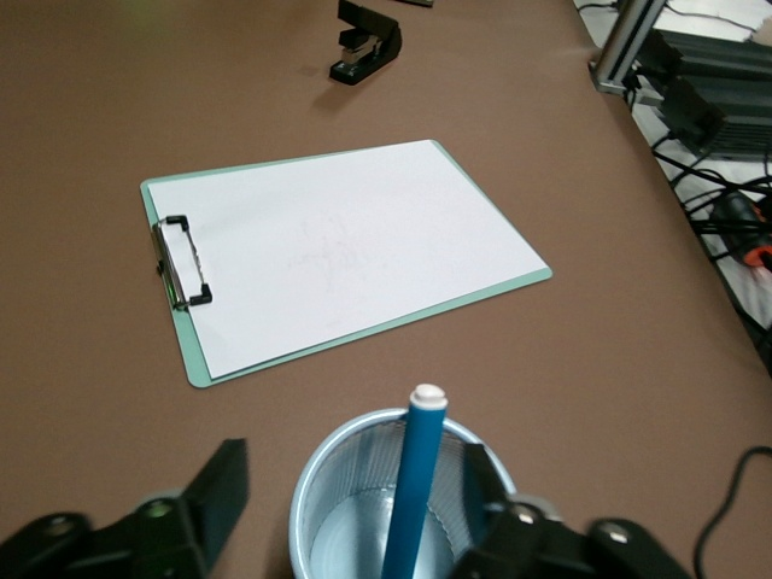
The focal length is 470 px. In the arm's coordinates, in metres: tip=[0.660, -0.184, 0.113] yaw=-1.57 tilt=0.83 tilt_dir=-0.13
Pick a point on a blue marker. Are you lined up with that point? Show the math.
Blue marker: at (410, 495)
Going straight down, the gripper lands at: (342, 529)
Gap right in the image ≈ 0.024 m
Gap up in the image ≈ 0.000 m
Image right, in the arm's axes = (cos(yaw), sin(yaw)) = (cos(-1.57), sin(-1.57)) = (0.001, -1.000)
Image up, in the arm's axes = (-sin(yaw), cos(yaw)) = (1.000, 0.001)
Move = gap right × image right + gap up × image up = 0.024 × (0.001, -1.000) + 0.000 × (1.000, 0.001) = (0.000, -0.024) m
Target = tip + move = (0.660, -0.184) + (0.000, -0.024) = (0.660, -0.208) m
Length of the move = √(0.000² + (-0.024)²) = 0.024 m
Lined up (within 0.02 m)? 0.024 ≥ 0.02, so no
